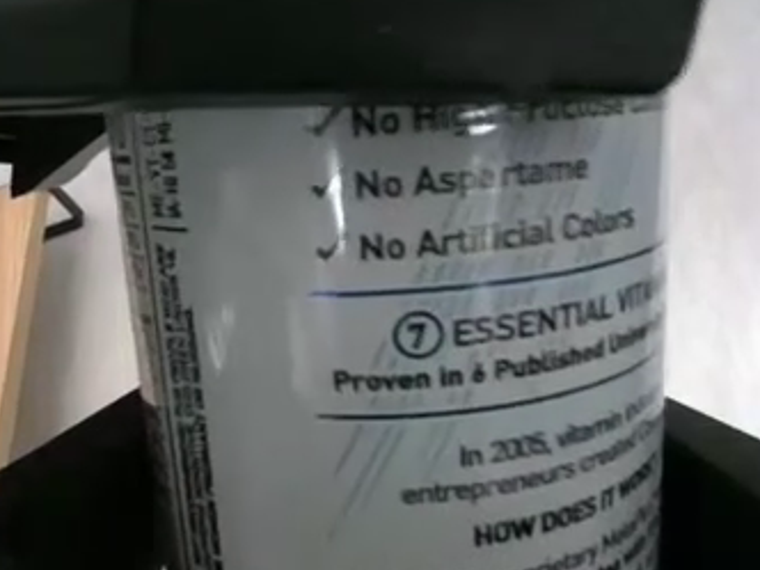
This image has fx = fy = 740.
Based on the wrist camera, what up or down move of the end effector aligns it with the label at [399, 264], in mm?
Up 36 mm
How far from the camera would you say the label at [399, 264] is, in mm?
58 mm
